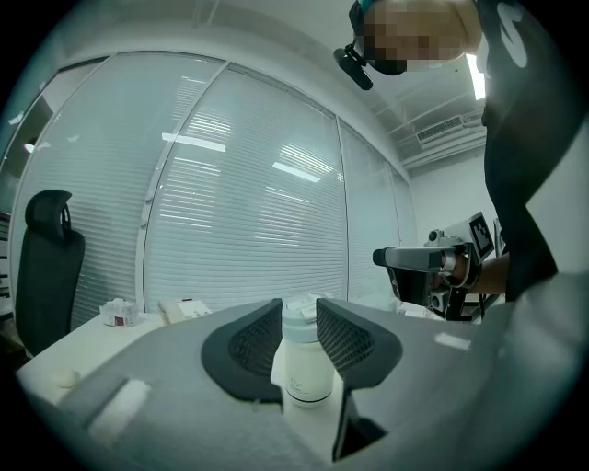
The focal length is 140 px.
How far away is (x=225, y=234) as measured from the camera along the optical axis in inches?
22.04

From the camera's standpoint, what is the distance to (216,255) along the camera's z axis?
0.53 m

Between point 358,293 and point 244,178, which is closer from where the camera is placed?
point 244,178

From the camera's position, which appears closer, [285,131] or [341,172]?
[285,131]

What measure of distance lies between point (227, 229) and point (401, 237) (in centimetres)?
198.8

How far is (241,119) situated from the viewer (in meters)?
0.63

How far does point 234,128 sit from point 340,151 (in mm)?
869

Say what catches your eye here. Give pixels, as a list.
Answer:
- cup (306,367)

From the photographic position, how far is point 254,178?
0.65 metres

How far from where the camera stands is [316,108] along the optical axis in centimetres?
101.1

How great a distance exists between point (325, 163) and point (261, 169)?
1.648ft

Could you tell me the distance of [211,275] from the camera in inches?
20.10

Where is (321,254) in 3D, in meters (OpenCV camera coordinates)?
(0.150, 0.117, 0.819)

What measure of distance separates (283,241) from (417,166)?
11.292 ft

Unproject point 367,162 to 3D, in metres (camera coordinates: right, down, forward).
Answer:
(0.771, -0.791, 1.314)

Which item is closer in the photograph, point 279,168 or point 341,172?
point 279,168

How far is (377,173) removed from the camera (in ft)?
4.66

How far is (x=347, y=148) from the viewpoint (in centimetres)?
113.1
